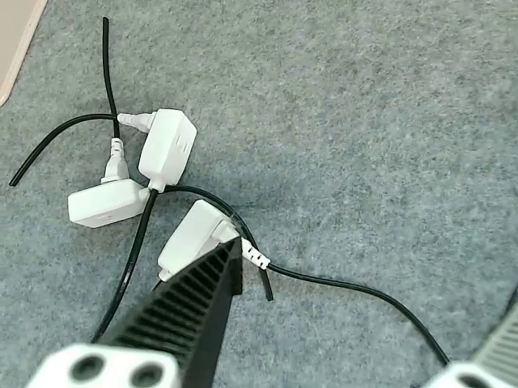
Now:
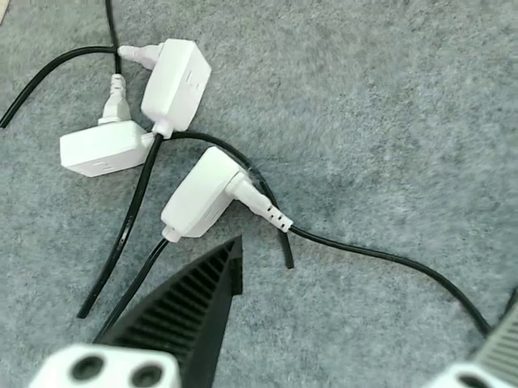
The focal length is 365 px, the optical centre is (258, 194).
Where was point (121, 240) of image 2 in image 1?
[123, 283]
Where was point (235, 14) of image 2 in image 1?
[216, 83]
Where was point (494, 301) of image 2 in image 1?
[440, 319]
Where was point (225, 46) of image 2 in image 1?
[208, 110]
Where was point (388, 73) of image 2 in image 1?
[343, 131]
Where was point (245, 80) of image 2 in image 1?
[226, 139]
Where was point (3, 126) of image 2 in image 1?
[14, 184]
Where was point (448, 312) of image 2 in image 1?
[403, 331]
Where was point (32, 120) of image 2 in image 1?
[40, 179]
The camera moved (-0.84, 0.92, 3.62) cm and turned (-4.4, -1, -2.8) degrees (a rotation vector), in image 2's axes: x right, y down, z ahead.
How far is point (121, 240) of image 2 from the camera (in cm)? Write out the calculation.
Match in image 1: (123, 283)
Lens distortion: small
Corrected for the turn = (123, 283) rotated by (4.4, 1, 2.8) degrees = (129, 247)
Disparity in x = 129 - 121 = 8 px, too small to triangulate
Depth ≈ 20.4 cm
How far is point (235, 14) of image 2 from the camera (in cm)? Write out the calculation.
Match in image 1: (216, 83)
Lens distortion: small
Corrected for the turn = (216, 83) rotated by (4.4, 1, 2.8) degrees = (228, 50)
Disparity in y = 50 - 14 = 36 px
Pixels from centre = 50 - 194 = -144 px
Depth = (focal length · move down - pixels from centre · move ahead) / disparity = (365 · 0.92 - (-144) · 3.62) / 36 = (335.8 - (-521.28)) / 36 = 857.08 / 36 = 23.8 cm
